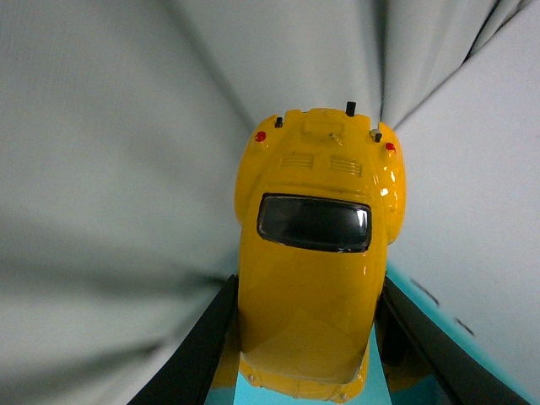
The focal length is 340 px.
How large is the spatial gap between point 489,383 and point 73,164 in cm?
16.2

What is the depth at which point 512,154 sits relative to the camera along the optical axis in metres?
0.36

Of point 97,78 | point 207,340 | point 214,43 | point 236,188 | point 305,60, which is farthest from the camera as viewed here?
point 305,60

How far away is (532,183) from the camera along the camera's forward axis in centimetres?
34.2

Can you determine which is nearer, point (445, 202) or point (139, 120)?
point (139, 120)

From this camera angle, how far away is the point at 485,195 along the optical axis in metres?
0.35

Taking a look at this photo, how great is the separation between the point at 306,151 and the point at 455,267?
319 millimetres

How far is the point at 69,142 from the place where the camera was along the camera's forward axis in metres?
0.14

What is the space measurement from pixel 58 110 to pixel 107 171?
0.04m

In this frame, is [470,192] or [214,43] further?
[470,192]

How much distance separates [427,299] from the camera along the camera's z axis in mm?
333

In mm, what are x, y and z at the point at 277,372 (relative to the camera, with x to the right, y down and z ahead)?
(2, 42, 85)

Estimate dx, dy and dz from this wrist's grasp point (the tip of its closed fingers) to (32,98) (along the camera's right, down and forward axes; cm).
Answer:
(-9.3, -6.0, 1.7)

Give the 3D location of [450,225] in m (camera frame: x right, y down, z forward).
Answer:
(0.190, 0.019, 0.351)

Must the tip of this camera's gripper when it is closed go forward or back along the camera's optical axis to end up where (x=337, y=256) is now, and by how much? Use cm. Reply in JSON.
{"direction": "back", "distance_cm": 2.5}

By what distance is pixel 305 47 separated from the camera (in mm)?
190

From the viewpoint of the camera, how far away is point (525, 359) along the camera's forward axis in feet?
0.97

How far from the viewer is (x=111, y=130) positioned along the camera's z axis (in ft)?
0.49

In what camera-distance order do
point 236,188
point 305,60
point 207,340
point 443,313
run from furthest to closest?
1. point 443,313
2. point 305,60
3. point 236,188
4. point 207,340

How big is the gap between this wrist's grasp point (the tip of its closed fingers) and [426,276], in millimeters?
287

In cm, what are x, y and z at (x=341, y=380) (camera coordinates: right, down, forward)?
(1.8, 4.3, 8.3)

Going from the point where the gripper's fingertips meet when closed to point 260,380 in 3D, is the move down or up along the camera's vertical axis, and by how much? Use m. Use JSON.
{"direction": "down", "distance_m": 0.026}

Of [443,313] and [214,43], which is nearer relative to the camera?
[214,43]

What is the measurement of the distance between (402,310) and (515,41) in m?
0.47

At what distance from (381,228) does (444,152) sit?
35.2cm

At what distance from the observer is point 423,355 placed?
2.66 inches

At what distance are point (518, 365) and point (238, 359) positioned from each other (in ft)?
1.08
